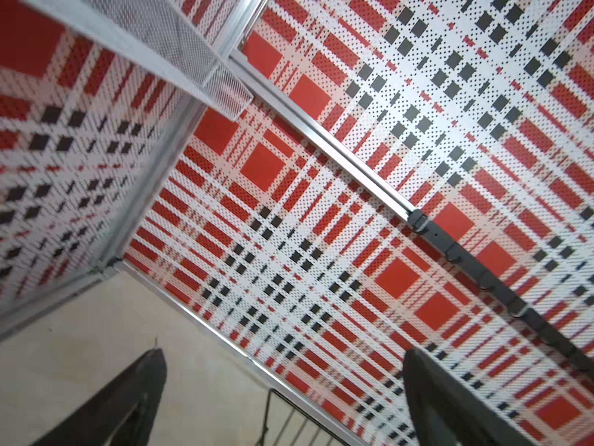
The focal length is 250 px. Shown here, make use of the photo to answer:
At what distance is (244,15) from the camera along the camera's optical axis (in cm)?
43.0

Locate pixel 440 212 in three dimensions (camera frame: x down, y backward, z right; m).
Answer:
(-0.020, -0.515, 0.283)

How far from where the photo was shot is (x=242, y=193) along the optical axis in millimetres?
525

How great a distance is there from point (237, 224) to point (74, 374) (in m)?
0.337

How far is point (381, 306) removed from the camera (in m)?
0.579

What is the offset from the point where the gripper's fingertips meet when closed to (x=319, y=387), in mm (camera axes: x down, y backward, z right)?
(340, -550, 62)

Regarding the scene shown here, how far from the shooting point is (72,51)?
0.772 ft

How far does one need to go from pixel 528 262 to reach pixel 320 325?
1.456 feet

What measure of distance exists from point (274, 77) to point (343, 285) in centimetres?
42.8

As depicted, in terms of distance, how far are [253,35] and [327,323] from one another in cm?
58.5

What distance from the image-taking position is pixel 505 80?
0.457 m

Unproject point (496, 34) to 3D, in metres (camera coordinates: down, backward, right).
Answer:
(-0.301, -0.443, 0.339)

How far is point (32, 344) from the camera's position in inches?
12.53

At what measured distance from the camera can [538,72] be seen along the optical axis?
0.452 metres

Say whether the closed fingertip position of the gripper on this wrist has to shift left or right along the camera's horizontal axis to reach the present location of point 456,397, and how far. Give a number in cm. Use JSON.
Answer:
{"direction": "right", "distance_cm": 5.0}

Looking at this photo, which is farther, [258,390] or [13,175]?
[258,390]

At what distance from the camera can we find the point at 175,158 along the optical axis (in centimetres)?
50.1

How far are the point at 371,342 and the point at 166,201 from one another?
1.833 ft

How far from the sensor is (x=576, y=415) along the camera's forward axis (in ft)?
1.984

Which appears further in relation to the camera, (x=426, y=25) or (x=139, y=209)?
(x=139, y=209)

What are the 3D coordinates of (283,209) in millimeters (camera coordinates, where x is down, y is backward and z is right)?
(-28, -531, -30)

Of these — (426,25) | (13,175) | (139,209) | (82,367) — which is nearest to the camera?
(13,175)

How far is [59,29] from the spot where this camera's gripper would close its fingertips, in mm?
325

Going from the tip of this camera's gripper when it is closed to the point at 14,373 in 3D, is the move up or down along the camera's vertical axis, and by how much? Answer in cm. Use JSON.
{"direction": "down", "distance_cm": 12.1}

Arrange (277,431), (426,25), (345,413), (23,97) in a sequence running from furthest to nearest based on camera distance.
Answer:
(345,413), (277,431), (426,25), (23,97)

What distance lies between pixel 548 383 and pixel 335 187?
0.633m

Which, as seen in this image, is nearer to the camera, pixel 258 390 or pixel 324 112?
pixel 324 112
